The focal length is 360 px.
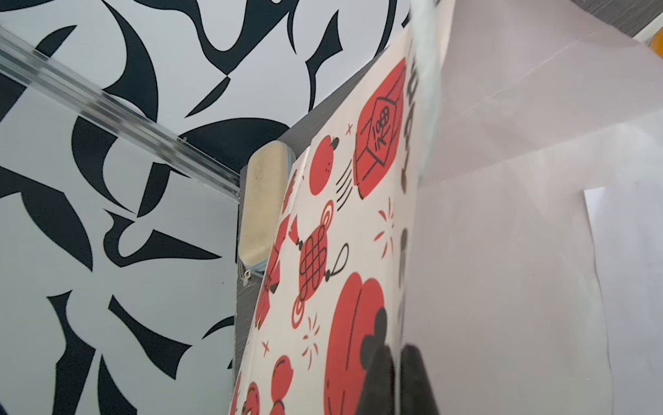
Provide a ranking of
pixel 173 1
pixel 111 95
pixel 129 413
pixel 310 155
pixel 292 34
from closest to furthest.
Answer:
pixel 310 155 → pixel 129 413 → pixel 173 1 → pixel 292 34 → pixel 111 95

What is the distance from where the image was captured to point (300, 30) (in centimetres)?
55.1

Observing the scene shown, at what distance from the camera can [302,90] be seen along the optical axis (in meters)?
0.623

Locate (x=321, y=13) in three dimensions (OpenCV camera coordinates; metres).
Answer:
(-0.013, -0.279, 0.536)

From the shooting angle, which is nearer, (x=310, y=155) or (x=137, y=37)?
(x=310, y=155)

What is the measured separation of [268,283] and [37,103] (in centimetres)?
51.4

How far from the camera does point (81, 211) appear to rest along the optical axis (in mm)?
513

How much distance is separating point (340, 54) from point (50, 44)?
393mm

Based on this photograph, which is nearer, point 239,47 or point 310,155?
point 310,155

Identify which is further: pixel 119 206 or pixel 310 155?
pixel 119 206

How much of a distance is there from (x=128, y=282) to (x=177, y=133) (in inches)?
9.83

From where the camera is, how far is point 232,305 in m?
0.614

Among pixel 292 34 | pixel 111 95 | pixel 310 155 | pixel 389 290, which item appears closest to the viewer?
pixel 389 290

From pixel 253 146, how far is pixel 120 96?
20.8 centimetres

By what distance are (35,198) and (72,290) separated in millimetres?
111

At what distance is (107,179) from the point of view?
56.1 centimetres

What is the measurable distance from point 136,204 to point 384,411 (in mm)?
579

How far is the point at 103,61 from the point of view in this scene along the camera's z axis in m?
0.557

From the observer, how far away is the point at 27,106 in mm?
525

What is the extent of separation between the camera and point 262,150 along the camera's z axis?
55.4 cm

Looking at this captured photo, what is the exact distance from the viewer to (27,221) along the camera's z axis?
46.4cm

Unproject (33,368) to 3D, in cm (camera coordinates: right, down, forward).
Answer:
(-27.2, 13.6, 41.0)

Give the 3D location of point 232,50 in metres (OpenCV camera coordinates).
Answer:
(-0.148, -0.227, 0.564)
